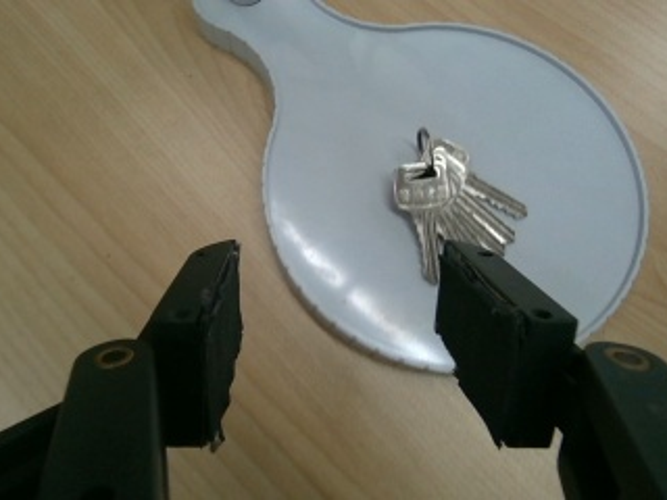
Query: hey which is further back, the surface at (588, 434) or the surface at (305, 90)
Result: My answer is the surface at (305, 90).
Query: What's the depth to the surface at (155, 244) (cm)?
Result: 20.3 centimeters.
Query: distance camera the round white tray near (530, 115)
Report lengths in cm.
Result: Roughly 21.9 centimeters.
Query: How long would a straight line from the round white tray near (530, 115) to the surface at (588, 434) be (cm)?
Result: That's roughly 18.4 centimeters.
Query: Is the separation between the surface at (584, 228) and the camera under 40 centimeters?
Result: yep
Query: What's the range from the camera to the surface at (238, 221) (cm)?
Result: Depth: 20.8 centimeters.
Query: Let me know the depth of the surface at (365, 26). Report lengths in cm.
Result: Close to 22.6 centimeters.
Query: Distance from the surface at (155, 244) to the surface at (365, 26) (cm)?
Result: ~14.9 centimeters
